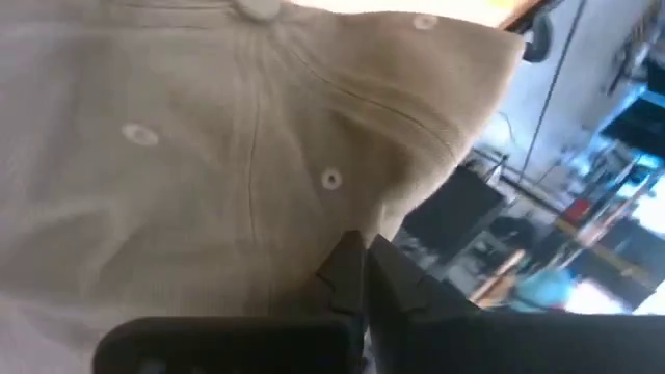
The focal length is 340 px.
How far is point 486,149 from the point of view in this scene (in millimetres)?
3032

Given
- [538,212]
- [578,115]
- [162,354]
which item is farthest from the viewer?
[578,115]

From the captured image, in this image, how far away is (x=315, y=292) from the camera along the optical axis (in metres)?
0.066

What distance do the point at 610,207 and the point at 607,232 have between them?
36.2 cm

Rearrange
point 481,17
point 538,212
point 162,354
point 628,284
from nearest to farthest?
1. point 162,354
2. point 481,17
3. point 628,284
4. point 538,212

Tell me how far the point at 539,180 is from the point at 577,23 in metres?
1.987

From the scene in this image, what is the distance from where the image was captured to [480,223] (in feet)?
7.267

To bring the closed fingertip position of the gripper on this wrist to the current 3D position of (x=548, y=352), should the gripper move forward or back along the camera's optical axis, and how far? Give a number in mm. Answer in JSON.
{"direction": "back", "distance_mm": 73}

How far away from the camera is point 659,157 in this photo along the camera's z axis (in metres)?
3.866

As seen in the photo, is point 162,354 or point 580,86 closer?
point 162,354

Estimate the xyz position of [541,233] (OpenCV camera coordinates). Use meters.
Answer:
(1.897, 0.397, 2.987)

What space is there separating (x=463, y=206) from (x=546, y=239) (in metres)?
1.267

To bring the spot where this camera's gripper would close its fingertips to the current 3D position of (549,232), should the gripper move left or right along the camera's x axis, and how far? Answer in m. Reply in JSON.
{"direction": "right", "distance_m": 1.949}

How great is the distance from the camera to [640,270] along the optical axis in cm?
273.5

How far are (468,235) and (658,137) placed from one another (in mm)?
3590

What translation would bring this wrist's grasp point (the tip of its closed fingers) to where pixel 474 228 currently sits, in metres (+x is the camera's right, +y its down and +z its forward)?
(0.936, 0.238, 2.088)

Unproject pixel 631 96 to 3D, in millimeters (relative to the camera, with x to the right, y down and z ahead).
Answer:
(3801, -1170, 4199)

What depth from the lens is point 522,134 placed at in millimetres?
3331

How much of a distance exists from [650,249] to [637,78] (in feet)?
7.689

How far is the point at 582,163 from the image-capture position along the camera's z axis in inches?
161.92

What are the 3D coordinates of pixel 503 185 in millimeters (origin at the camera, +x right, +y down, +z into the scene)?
(1831, -36, 3533)

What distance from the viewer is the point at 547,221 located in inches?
122.02

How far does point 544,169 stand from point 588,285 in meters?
1.798

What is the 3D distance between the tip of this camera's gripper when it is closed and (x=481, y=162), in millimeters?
3351

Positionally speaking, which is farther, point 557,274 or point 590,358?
point 557,274

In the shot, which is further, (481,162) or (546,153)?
(546,153)

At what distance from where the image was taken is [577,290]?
2.742 metres
